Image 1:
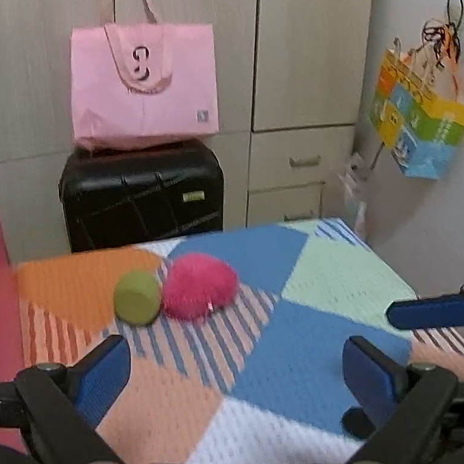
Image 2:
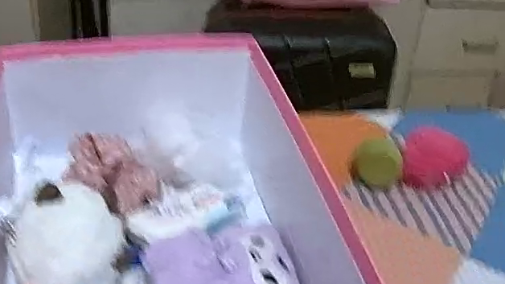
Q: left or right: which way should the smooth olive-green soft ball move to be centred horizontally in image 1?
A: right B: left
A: A
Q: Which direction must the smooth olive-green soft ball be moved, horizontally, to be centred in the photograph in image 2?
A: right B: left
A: B
